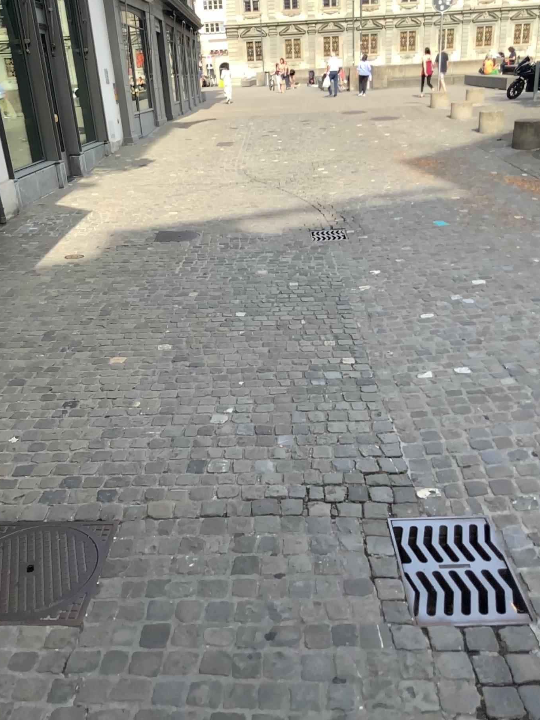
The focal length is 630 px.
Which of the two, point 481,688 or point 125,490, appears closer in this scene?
point 481,688

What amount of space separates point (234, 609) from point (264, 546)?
31 centimetres

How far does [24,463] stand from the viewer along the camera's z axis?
9.28 feet

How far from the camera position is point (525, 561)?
2168 millimetres

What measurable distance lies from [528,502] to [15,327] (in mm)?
3451

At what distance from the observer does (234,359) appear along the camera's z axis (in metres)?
3.76

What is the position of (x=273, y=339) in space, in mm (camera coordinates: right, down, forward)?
(23, -135, 4033)

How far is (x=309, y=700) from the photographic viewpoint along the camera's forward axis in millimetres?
1718

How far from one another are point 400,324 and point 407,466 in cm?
163

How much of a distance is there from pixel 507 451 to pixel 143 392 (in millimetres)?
1863

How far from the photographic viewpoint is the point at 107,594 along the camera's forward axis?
82.5 inches

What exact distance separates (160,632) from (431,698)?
2.64ft

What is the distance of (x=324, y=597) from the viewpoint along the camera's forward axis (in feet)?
6.74

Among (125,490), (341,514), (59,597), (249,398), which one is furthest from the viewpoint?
(249,398)

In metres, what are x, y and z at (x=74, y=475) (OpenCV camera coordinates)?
(-0.85, 0.50, 2.74)

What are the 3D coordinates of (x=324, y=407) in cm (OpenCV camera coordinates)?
(27, 24, 320)

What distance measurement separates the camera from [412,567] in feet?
7.23

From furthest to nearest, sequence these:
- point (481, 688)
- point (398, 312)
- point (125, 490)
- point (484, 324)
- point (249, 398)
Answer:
point (398, 312), point (484, 324), point (249, 398), point (125, 490), point (481, 688)

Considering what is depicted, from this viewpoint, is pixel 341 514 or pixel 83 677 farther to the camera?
pixel 341 514

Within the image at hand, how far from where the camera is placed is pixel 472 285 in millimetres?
4721

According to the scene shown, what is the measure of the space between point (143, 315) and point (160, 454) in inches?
71.8

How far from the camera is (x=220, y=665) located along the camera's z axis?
71.6 inches

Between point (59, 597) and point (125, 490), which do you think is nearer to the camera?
point (59, 597)
